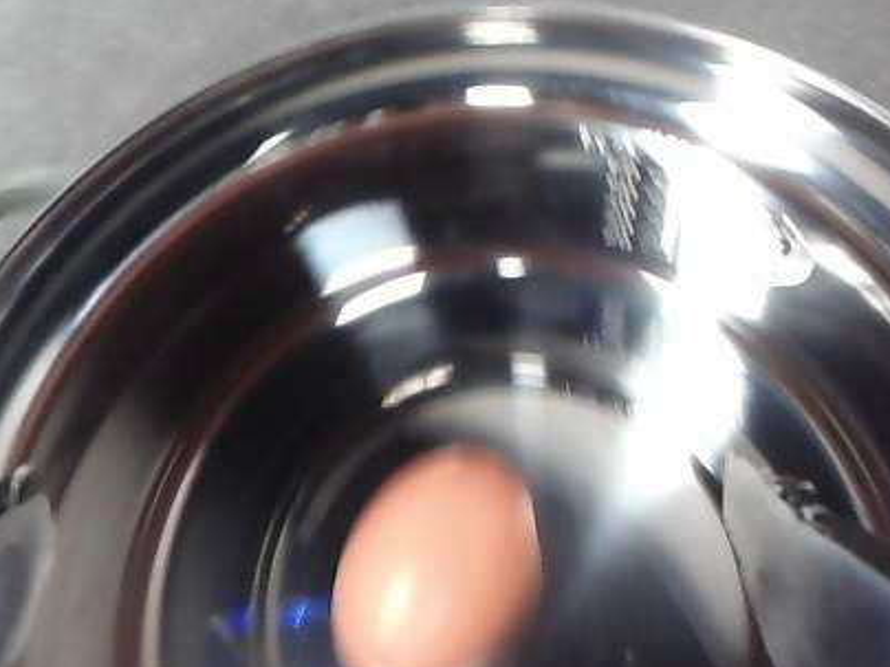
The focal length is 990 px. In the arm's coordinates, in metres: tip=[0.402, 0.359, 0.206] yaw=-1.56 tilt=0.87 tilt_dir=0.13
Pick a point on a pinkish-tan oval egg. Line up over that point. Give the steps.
Pinkish-tan oval egg: at (437, 564)
Where the gripper would land: (455, 633)
Gap right in the picture: about -0.004 m
Gap up in the picture: about 0.014 m
Picture right, in the arm's axes = (cos(yaw), sin(yaw)) = (cos(-1.56), sin(-1.56)) = (0.011, -1.000)
Picture up, in the arm's axes = (-sin(yaw), cos(yaw)) = (1.000, 0.011)
Move = gap right * picture right + gap up * picture up = -0.004 * (0.011, -1.000) + 0.014 * (1.000, 0.011) = (0.014, 0.004) m
Goal = tip + move = (0.402, 0.359) + (0.014, 0.004) = (0.416, 0.363) m
Distance to move = sqrt(0.014^2 + 0.004^2) = 0.015 m
Lined up before the move (within 0.02 m)? 0.015 < 0.02, so yes
